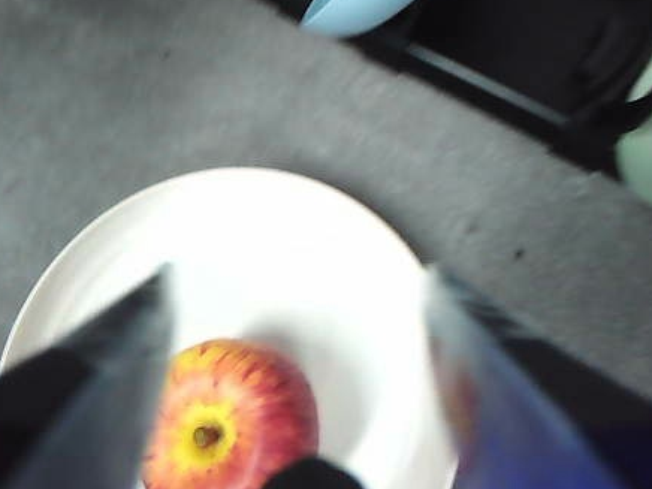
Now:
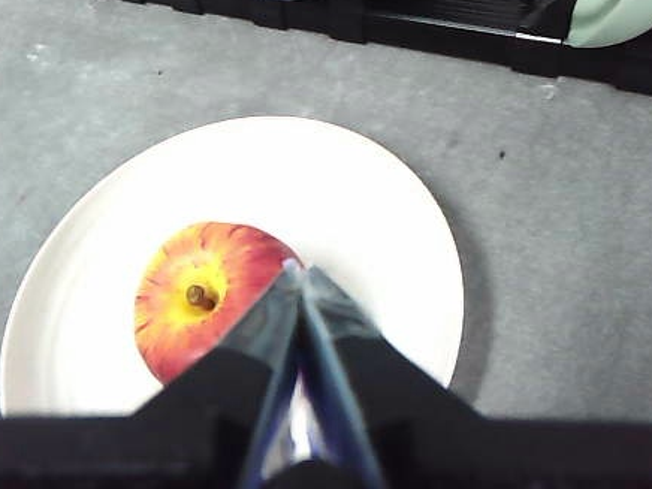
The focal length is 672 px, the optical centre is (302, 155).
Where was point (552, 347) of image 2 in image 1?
hidden
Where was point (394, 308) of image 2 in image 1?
[387, 418]
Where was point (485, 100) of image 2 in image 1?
[513, 182]
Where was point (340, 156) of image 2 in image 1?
[357, 237]
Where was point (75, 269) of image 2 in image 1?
[68, 307]
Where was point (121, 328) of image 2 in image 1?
hidden
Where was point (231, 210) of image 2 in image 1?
[234, 260]
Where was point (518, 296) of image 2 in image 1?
hidden
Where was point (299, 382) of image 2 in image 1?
on the gripper
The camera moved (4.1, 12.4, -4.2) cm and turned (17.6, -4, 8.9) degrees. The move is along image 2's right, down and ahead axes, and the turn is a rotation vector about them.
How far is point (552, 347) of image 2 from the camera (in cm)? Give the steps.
Match in image 1: hidden, so can't triangulate
Depth ~ 26.8 cm
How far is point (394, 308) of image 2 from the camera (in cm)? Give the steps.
Match in image 1: (387, 418)
Lens distortion: small
With the camera's turn undone = (387, 418) rotated by (-17.6, 4, -8.9) degrees = (524, 679)
Parallax in y = 679 - 308 = 371 px
Pixels from centre = 679 - 155 = 524 px
Depth = (focal length * move down - pixels from centre * move ahead) / parallax = (672 * 12.4 - 524 * (-4.2)) / 371 = (8332.8 - (-2200.8)) / 371 = 10533.6 / 371 = 28.4 cm
